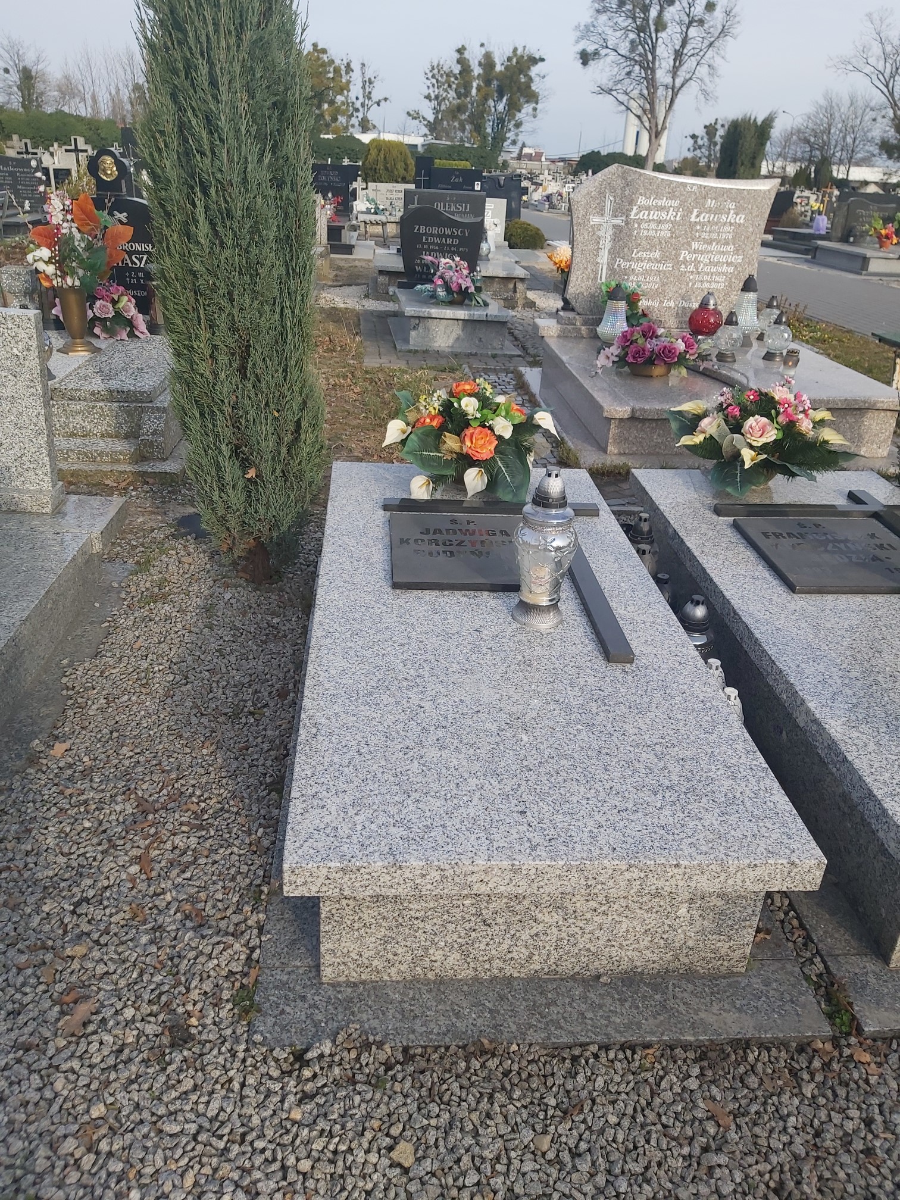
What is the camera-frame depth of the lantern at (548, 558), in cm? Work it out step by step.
Edges: (549, 469), (543, 629)
Actual size parallel to the image plane ≈ 37.9 cm
Apparent size = √((549 − 543)² + (629 − 469)²) = 160 px
Focal length ≈ 900 px
Distance from the camera = focal length × actual size ÷ apparent size = 900 × 37.9 ÷ 160 = 213.2 cm
